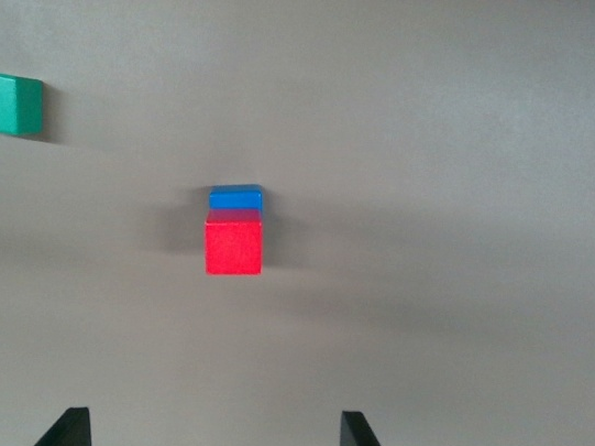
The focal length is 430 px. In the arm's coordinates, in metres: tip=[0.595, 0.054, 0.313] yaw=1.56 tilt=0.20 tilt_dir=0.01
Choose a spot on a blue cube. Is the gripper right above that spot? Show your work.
Blue cube: pixel (227, 197)
Spot straight below the gripper: (231, 259)
Offset right in the image ≈ -0.003 m
Offset up in the image ≈ 0.045 m
Image right, in the arm's axes = (cos(yaw), sin(yaw)) = (cos(1.56), sin(1.56)) = (0.011, 1.000)
Image up, in the arm's axes = (-sin(yaw), cos(yaw)) = (-1.000, 0.011)
Move = offset right × image right + offset up × image up = -0.003 × (0.011, 1.000) + 0.045 × (-1.000, 0.011) = (-0.045, -0.003) m
Target = tip + move = (0.595, 0.054) + (-0.045, -0.003) = (0.550, 0.051) m
Length of the move = √((-0.045)² + (-0.003)²) = 0.045 m
Lined up (within 0.02 m)? 0.045 ≥ 0.02, so no
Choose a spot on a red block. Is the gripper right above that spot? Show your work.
Red block: pixel (231, 230)
Spot straight below the gripper: (231, 259)
Offset right in the image ≈ 0.001 m
Offset up in the image ≈ 0.025 m
Image right, in the arm's axes = (cos(yaw), sin(yaw)) = (cos(1.56), sin(1.56)) = (0.011, 1.000)
Image up, in the arm's axes = (-sin(yaw), cos(yaw)) = (-1.000, 0.011)
Move = offset right × image right + offset up × image up = 0.001 × (0.011, 1.000) + 0.025 × (-1.000, 0.011) = (-0.025, 0.001) m
Target = tip + move = (0.595, 0.054) + (-0.025, 0.001) = (0.570, 0.055) m
Length of the move = √((-0.025)² + 0.001²) = 0.025 m
Lined up (within 0.02 m)? 0.025 ≥ 0.02, so no
